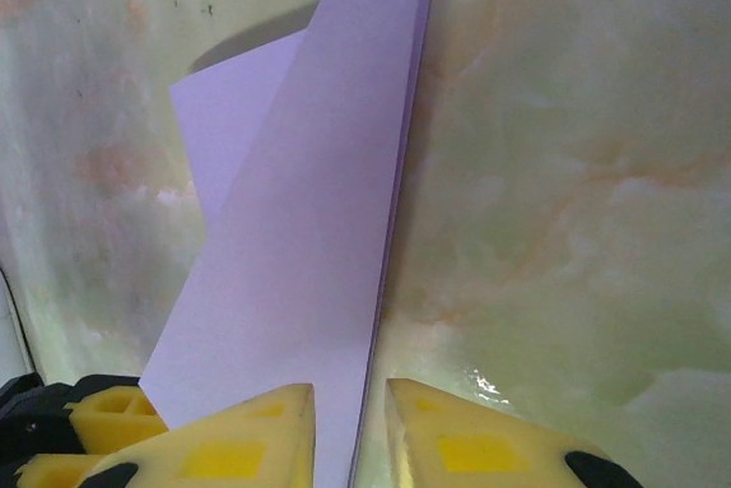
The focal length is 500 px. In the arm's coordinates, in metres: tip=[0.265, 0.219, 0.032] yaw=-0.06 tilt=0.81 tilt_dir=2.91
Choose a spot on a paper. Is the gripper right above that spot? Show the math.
Paper: at (275, 310)
Spot straight below the gripper: (417, 357)
Offset right in the picture ~ -0.026 m
Offset up in the picture ~ 0.008 m
Picture right, in the arm's axes = (cos(yaw), sin(yaw)) = (cos(-0.06), sin(-0.06)) = (0.998, -0.060)
Picture up, in the arm's axes = (-sin(yaw), cos(yaw)) = (0.060, 0.998)
Move = offset right * picture right + offset up * picture up = -0.026 * (0.998, -0.060) + 0.008 * (0.060, 0.998) = (-0.025, 0.010) m
Target = tip + move = (0.265, 0.219) + (-0.025, 0.010) = (0.240, 0.229) m
Length of the move = sqrt((-0.025)**2 + 0.010**2) = 0.027 m
Lined up (within 0.02 m)? 0.027 >= 0.02, so no
